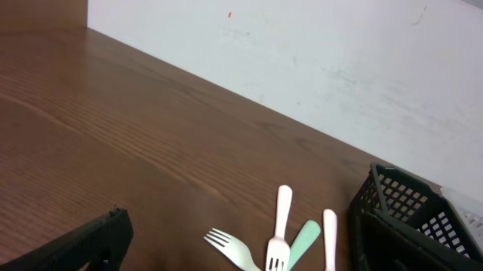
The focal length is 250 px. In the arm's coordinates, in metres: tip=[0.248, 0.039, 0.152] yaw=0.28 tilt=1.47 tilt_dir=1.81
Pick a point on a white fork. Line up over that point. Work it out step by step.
White fork: pixel (279, 248)
Where the gripper would land: below the image
Offset right in the image ≈ 0.113 m
Offset up in the image ≈ 0.117 m
Image right, in the arm's axes = (cos(yaw), sin(yaw)) = (cos(0.28), sin(0.28)) = (0.961, 0.276)
Image up, in the arm's axes = (-sin(yaw), cos(yaw)) = (-0.276, 0.961)
Move = offset right · image right + offset up · image up = 0.113 · (0.961, 0.276) + 0.117 · (-0.276, 0.961) = (0.076, 0.144) m
Target = tip + move = (0.248, 0.039) + (0.076, 0.144) = (0.324, 0.183) m
Distance to move = √(0.076² + 0.144²) = 0.163 m
Lined up to begin with (within 0.02 m)? 0.163 ≥ 0.02, so no
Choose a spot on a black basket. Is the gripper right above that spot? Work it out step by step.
Black basket: pixel (393, 193)
Where the gripper would land: below the image
Offset right in the image ≈ 0.287 m
Offset up in the image ≈ 0.210 m
Image right, in the arm's axes = (cos(yaw), sin(yaw)) = (cos(0.28), sin(0.28)) = (0.961, 0.276)
Image up, in the arm's axes = (-sin(yaw), cos(yaw)) = (-0.276, 0.961)
Move = offset right · image right + offset up · image up = 0.287 · (0.961, 0.276) + 0.210 · (-0.276, 0.961) = (0.218, 0.281) m
Target = tip + move = (0.248, 0.039) + (0.218, 0.281) = (0.466, 0.320) m
Distance to move = √(0.218² + 0.281²) = 0.356 m
Lined up (within 0.02 m)? 0.356 ≥ 0.02, so no
